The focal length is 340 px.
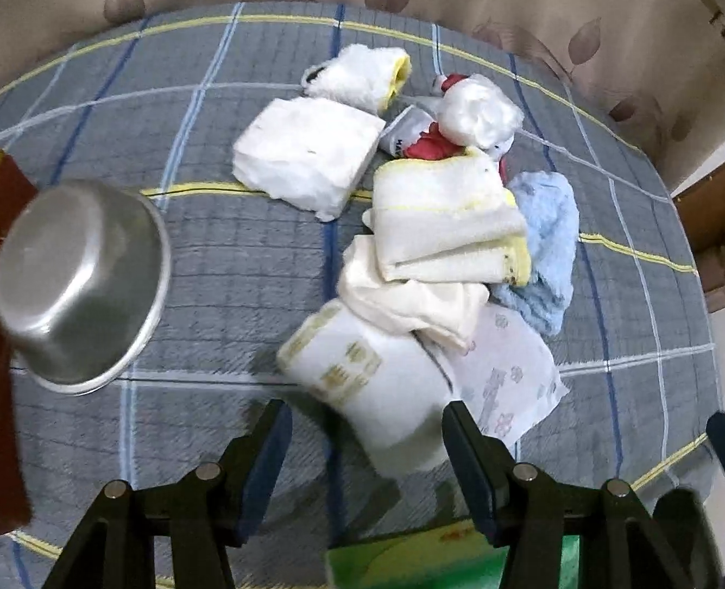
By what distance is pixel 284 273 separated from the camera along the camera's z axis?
167 millimetres

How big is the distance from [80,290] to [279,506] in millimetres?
131

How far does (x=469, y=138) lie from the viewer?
6.45 inches

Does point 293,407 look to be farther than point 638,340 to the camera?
No

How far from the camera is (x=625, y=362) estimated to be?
20.6 centimetres

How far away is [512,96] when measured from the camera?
0.939 ft

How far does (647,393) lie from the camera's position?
0.670ft

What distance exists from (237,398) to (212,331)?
3.4 centimetres

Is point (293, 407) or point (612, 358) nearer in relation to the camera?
point (293, 407)

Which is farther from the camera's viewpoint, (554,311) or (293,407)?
(554,311)

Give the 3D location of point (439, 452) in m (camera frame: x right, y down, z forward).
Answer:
(0.032, 0.066, 0.126)

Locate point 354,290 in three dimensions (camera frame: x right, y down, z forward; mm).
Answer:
(-3, -1, 130)

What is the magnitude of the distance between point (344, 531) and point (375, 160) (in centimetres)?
21.5

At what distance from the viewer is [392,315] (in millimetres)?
130

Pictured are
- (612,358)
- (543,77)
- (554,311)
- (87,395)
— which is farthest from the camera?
(543,77)

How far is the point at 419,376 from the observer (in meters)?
0.13

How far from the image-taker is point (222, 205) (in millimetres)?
173

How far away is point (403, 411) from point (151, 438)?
0.12 meters

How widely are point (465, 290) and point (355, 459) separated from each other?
3.62 inches

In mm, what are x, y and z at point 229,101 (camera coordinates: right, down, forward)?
(-96, -142, 201)

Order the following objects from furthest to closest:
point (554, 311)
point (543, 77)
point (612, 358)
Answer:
1. point (543, 77)
2. point (612, 358)
3. point (554, 311)

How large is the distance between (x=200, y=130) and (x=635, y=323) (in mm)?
381

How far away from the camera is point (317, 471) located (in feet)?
0.45
